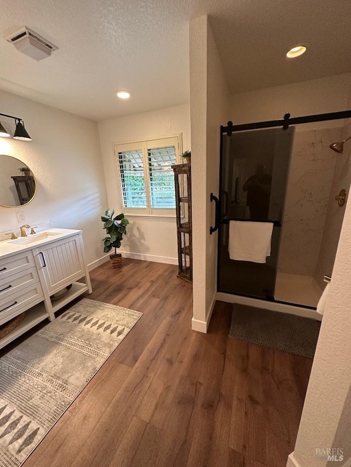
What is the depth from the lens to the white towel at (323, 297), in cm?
93.6
